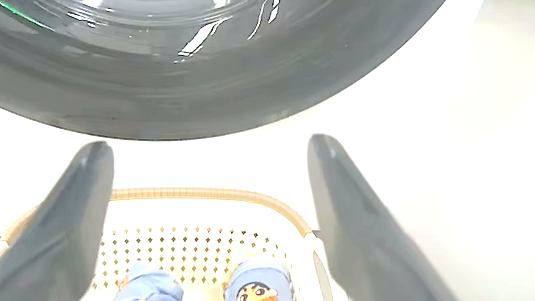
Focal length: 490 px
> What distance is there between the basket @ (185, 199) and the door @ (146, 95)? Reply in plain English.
I get 5.7 inches.
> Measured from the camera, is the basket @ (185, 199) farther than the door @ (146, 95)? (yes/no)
yes
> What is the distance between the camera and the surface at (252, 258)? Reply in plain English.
About 19.6 inches.
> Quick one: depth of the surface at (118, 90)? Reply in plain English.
Looks like 15.3 inches.
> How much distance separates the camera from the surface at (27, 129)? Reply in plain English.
Roughly 17.4 inches.
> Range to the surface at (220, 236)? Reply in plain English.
The surface at (220, 236) sits about 21.0 inches away.
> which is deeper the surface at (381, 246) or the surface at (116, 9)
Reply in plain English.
Probably the surface at (116, 9).
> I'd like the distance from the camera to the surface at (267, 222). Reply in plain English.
It's roughly 20.3 inches from the lens.
